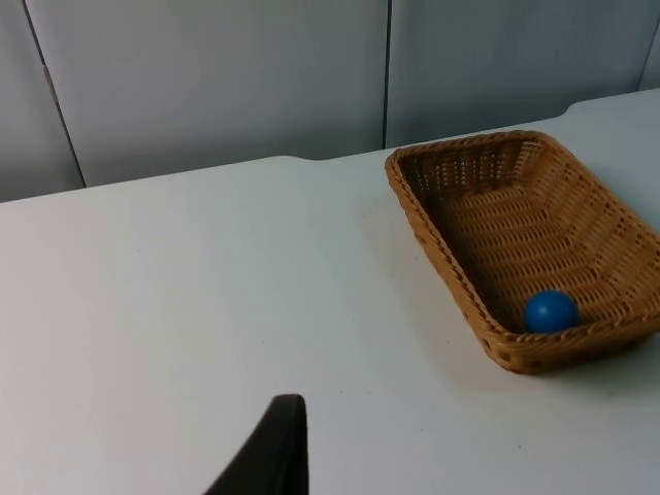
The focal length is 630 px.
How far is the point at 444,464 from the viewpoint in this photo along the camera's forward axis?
1.502 ft

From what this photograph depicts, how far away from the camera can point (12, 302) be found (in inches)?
23.46

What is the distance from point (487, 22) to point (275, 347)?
0.49 m

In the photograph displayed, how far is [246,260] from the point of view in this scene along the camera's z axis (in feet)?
2.10

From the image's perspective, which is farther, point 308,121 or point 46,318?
point 308,121

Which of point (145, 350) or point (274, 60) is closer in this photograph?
point (145, 350)

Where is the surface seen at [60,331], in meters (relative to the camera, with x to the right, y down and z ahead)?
(-0.242, 0.064, 0.566)

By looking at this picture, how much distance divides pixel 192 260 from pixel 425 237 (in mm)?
236

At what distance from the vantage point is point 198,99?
0.76 m

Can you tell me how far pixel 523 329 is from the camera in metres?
0.55

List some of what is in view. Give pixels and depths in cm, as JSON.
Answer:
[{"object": "basket", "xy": [443, 249], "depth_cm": 54.6}, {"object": "ball", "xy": [549, 310], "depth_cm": 51.0}]

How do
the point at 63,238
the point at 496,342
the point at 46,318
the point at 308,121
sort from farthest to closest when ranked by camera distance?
the point at 308,121
the point at 63,238
the point at 46,318
the point at 496,342

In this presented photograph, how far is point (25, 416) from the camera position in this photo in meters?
0.49

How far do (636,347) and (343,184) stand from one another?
35.8 cm

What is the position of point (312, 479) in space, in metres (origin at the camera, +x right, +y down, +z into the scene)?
(-0.015, 0.156, 0.450)

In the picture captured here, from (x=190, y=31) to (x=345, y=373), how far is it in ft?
1.41

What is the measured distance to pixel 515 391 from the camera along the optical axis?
1.666 ft

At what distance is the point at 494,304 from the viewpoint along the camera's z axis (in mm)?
571
